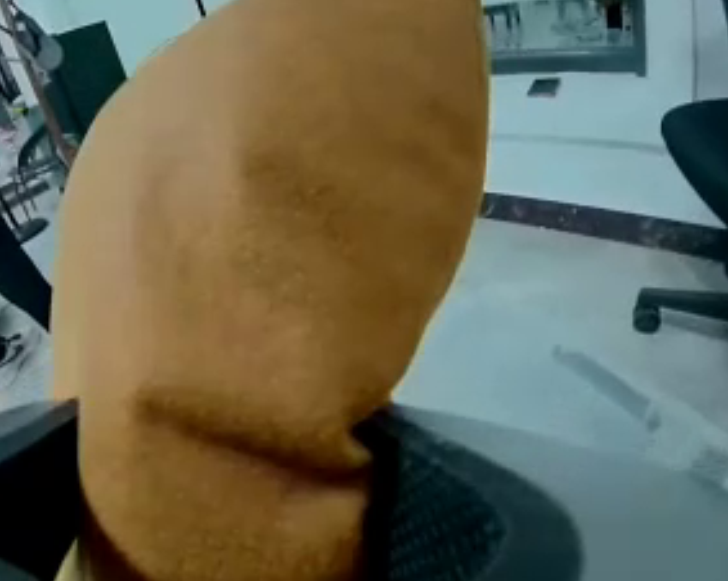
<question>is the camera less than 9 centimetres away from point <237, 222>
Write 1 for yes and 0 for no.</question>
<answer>1</answer>
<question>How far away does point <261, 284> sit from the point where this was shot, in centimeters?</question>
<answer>About 6.7 centimetres</answer>
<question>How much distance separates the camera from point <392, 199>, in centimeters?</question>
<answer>About 7.5 centimetres</answer>
